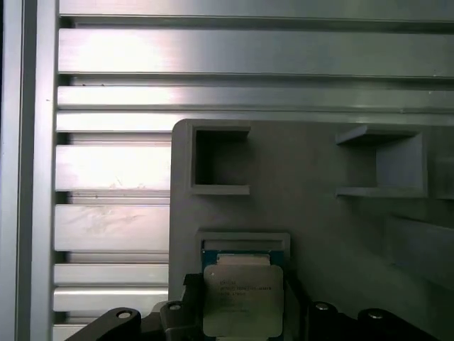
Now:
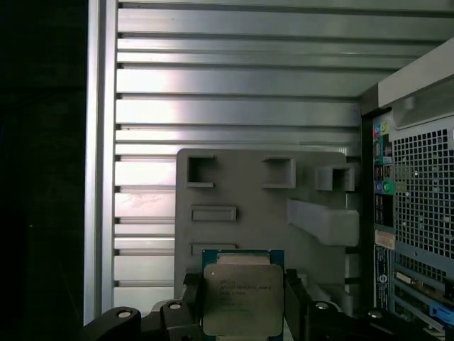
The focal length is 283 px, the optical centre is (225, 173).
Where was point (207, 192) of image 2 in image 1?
[231, 205]
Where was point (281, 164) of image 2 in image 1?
[374, 149]
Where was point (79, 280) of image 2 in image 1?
hidden
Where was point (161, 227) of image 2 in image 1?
[142, 271]
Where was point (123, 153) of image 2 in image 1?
[73, 129]
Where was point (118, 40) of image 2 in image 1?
out of view
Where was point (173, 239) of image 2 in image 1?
[164, 290]
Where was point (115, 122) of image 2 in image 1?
[58, 71]
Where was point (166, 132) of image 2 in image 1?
[153, 90]
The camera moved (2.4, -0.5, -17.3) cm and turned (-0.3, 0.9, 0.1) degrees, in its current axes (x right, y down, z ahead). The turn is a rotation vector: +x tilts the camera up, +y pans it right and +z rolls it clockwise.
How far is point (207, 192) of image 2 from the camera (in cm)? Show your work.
Match in image 1: (231, 205)
Lens distortion: small
Corrected for the turn = (231, 205) rotated by (0.3, -0.9, -0.1) degrees = (227, 203)
Parallax in x = 227 - 207 = 20 px
Pixels from centre = 227 - 225 = 2 px
Depth = (focal length * move right - pixels from centre * move ahead) / parallax = (283 * 2.4 - 2 * (-17.3)) / 20 = (679.2 - (-34.6)) / 20 = 713.8 / 20 = 35.7 cm
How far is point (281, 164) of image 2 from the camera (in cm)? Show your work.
Match in image 1: (374, 149)
Lens distortion: small
Corrected for the turn = (374, 149) rotated by (0.3, -0.9, -0.1) degrees = (368, 147)
Parallax in x = 368 - 281 = 87 px
Pixels from centre = 368 - 225 = 143 px
Depth = (focal length * move right - pixels from centre * move ahead) / parallax = (283 * 2.4 - 143 * (-17.3)) / 87 = (679.2 - (-2473.9)) / 87 = 3153.1 / 87 = 36.2 cm
